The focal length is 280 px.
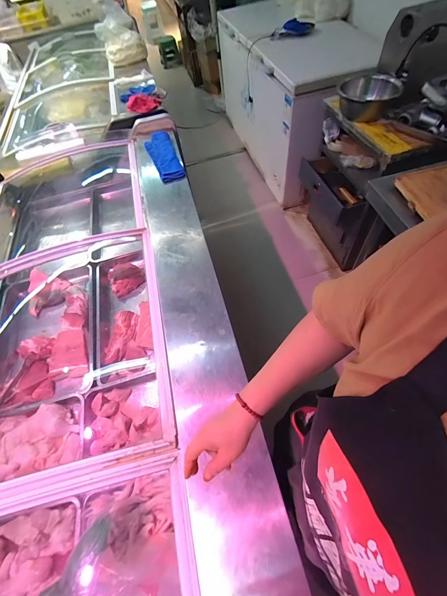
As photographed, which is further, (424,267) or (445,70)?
(445,70)

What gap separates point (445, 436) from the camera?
7.18 inches

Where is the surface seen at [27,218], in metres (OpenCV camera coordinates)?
(-0.979, -0.397, 1.384)

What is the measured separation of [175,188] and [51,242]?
31.04 inches

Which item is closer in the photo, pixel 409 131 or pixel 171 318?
pixel 171 318

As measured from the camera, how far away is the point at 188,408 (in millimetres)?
652

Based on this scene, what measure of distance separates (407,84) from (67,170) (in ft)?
5.394

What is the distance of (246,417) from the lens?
0.422 meters

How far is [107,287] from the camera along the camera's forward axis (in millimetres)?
1251

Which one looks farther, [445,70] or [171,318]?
[445,70]

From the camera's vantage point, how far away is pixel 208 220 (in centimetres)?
215.8

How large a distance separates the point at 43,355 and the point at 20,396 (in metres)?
0.154

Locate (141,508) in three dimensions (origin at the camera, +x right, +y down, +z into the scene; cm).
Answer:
(-21.8, 56.1, 74.0)

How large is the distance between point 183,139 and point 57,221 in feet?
5.097

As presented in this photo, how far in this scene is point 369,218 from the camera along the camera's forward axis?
4.743ft

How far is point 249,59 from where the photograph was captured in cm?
176.6

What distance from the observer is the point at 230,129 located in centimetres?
249.6

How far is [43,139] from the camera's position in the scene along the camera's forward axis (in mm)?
1344

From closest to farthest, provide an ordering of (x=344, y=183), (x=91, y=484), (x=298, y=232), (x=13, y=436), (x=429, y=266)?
1. (x=429, y=266)
2. (x=91, y=484)
3. (x=13, y=436)
4. (x=344, y=183)
5. (x=298, y=232)

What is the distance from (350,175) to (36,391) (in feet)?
5.686

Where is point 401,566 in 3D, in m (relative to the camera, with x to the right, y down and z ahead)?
(0.128, 0.194, 0.200)

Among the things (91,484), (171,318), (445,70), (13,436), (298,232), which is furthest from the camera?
(298,232)

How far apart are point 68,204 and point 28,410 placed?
99.4 cm
